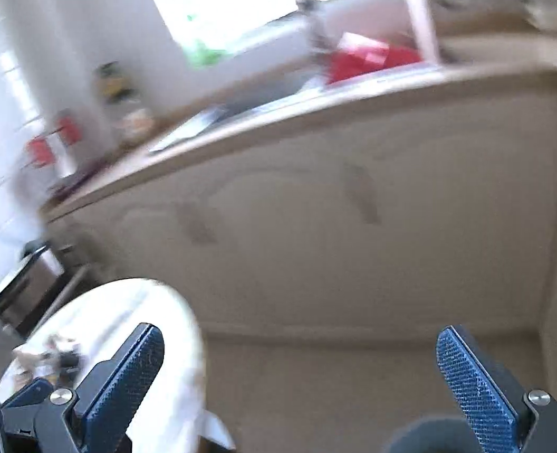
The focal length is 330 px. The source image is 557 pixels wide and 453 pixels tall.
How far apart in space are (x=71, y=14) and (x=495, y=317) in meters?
2.003

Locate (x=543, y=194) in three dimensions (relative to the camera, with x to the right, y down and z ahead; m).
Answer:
(0.494, -0.066, 0.459)

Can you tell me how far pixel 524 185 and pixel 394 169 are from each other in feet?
0.841

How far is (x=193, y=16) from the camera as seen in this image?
3.448 feet

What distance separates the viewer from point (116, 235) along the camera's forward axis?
100.4 centimetres

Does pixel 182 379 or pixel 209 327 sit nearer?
pixel 182 379

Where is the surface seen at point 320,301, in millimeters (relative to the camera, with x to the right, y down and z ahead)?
(115, 205, 865)

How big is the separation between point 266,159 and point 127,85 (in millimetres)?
1008

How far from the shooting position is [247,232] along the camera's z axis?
0.780 m

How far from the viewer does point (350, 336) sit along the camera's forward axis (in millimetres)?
936

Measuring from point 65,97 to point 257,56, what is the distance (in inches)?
36.47

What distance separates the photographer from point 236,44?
3.571 ft

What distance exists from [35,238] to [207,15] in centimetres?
117.1

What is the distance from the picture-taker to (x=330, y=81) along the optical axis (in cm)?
68.4

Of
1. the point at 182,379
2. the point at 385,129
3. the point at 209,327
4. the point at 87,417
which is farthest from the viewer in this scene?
the point at 209,327

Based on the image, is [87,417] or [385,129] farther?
[385,129]

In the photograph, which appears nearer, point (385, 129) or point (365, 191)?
point (385, 129)

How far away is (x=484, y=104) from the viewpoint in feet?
1.366

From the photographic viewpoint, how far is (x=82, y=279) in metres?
1.066

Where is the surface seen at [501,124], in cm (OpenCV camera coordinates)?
(36.3, -17.2, 42.4)

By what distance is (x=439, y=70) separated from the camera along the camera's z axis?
475mm

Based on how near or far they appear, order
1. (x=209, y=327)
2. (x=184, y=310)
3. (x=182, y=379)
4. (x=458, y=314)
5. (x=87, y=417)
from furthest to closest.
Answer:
(x=209, y=327) > (x=458, y=314) > (x=184, y=310) > (x=182, y=379) > (x=87, y=417)

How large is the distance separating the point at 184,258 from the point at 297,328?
1.361 ft
